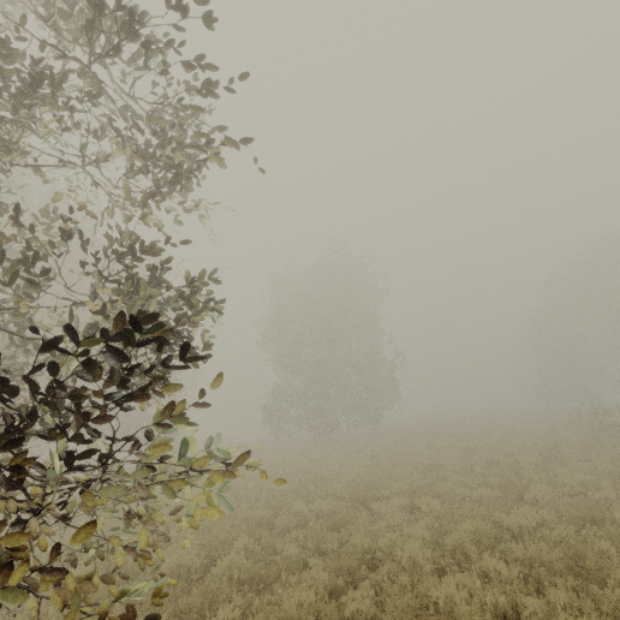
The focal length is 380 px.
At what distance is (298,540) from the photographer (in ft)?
28.0

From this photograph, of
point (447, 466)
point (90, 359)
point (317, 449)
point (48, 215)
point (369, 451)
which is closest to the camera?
point (90, 359)

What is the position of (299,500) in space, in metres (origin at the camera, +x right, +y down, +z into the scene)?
(-0.29, 5.82, 11.60)

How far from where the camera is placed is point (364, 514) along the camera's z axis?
973cm

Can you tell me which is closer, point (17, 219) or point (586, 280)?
point (17, 219)

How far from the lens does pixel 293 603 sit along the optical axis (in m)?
5.31

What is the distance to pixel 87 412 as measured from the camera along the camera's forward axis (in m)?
3.03

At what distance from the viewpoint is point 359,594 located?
18.7 ft

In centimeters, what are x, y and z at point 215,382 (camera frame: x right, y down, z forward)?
(-77, 61, 321)

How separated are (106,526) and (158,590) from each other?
8.28m

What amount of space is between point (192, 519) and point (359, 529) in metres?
5.59

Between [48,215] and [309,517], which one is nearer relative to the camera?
[48,215]

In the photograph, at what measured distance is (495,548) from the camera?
6738 mm

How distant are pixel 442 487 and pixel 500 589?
5.24 metres

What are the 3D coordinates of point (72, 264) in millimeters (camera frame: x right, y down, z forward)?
(-12937, -2418, 21660)

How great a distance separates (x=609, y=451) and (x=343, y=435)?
22.9 m

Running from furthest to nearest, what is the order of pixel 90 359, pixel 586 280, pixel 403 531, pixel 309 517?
pixel 586 280, pixel 309 517, pixel 403 531, pixel 90 359

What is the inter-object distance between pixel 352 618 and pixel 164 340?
5.36 metres

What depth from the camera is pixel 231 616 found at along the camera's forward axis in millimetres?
5070

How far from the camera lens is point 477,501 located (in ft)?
32.3

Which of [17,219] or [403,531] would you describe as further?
[403,531]

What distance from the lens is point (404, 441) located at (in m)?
24.5
